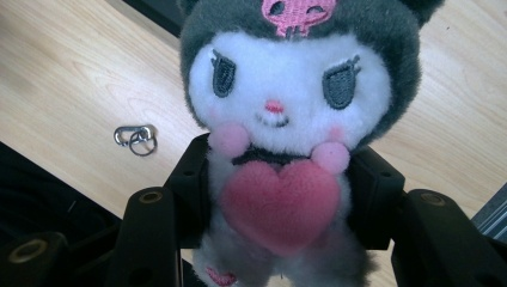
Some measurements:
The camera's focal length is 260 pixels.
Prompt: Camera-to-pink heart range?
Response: I'd say 2.8in.

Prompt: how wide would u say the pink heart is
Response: 1.1in wide.

